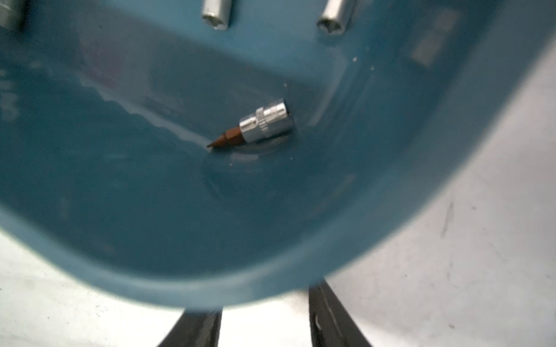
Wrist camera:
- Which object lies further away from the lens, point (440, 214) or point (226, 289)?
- Point (440, 214).
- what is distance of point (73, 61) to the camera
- 9.9cm.
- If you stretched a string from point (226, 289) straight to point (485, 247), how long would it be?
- 10.3cm.
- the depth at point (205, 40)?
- 8.8cm.
